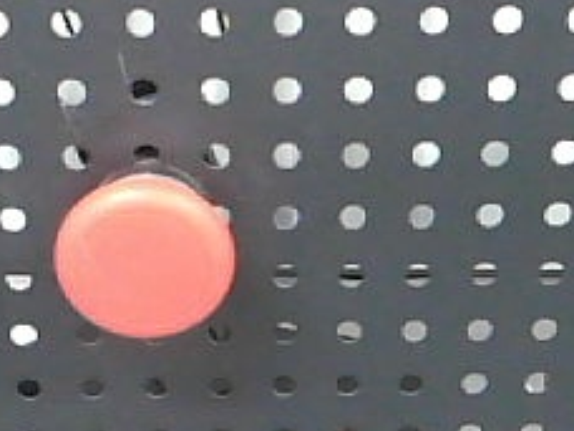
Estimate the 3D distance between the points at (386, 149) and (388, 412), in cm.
7.1
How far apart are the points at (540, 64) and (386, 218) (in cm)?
4.9
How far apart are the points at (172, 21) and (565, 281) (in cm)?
11.2
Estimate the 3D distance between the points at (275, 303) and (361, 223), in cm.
2.9
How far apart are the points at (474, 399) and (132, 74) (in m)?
0.12
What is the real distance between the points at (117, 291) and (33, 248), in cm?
3.2
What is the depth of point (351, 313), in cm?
29.8
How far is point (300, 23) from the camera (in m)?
0.27
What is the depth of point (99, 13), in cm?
26.4
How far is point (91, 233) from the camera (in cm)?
26.2
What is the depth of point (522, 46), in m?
0.27
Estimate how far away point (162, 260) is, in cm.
26.5
